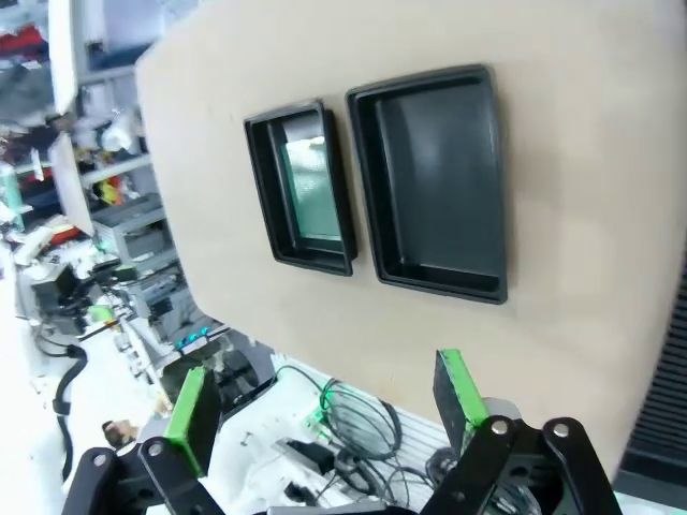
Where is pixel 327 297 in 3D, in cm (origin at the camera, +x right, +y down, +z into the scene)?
(-2.3, 4.3, 51.4)

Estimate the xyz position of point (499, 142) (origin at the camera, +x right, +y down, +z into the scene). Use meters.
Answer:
(0.111, -0.088, 0.254)

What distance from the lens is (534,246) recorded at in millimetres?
295

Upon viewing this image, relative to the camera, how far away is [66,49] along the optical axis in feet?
3.801

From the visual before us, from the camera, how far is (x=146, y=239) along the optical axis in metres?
2.671

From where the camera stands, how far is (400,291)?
1.377ft

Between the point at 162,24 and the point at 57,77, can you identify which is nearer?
the point at 57,77

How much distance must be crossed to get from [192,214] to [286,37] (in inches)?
16.85

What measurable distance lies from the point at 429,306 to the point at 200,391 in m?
0.316

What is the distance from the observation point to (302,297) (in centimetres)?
55.8

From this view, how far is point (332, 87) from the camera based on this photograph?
0.371 meters

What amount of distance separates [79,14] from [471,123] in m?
1.736

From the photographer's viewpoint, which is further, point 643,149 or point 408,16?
point 408,16

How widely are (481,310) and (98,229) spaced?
2.554 metres

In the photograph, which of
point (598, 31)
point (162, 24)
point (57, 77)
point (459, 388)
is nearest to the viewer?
point (459, 388)

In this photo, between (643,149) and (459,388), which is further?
(643,149)

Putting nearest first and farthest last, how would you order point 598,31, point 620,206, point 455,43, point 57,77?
point 598,31 → point 620,206 → point 455,43 → point 57,77

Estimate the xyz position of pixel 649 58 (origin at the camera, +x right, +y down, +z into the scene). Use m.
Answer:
(0.203, -0.138, 0.174)

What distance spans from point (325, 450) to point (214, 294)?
0.556 m

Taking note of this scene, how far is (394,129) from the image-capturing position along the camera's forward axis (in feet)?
1.118

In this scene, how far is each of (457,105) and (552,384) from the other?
270mm

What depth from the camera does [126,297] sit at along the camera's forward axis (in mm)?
2239

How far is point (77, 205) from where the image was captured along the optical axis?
1826 mm
